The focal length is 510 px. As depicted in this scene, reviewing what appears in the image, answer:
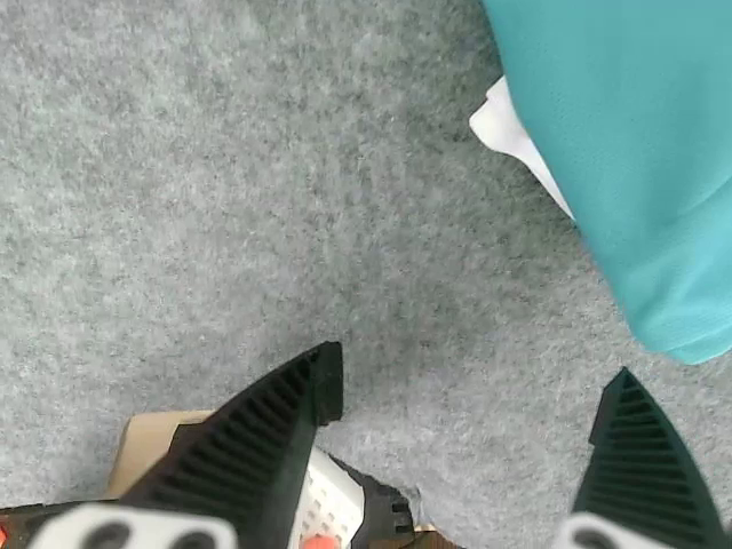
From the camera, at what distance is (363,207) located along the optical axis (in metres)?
0.199

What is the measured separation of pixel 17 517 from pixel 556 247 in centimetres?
31.6

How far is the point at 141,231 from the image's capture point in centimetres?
20.8

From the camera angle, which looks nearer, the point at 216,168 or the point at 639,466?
the point at 639,466

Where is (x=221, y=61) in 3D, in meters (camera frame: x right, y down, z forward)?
(-0.054, -0.073, 0.178)

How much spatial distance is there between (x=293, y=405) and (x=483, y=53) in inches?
5.19

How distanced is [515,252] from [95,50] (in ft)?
0.554

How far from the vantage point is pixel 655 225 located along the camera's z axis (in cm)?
13.3

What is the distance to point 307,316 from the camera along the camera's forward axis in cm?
22.3

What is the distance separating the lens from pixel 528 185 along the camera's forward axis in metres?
0.193

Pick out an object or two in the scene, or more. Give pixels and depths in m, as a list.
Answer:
- teal shirt (618, 150): 0.129 m

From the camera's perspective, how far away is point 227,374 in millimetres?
239

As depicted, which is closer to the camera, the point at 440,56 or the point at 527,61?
the point at 527,61

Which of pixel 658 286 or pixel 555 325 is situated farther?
pixel 555 325

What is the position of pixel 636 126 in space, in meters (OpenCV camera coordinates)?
(0.063, -0.036, 0.126)

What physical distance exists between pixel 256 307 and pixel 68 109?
0.101 meters

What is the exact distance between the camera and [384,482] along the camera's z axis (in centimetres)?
26.6

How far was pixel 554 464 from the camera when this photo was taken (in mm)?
247
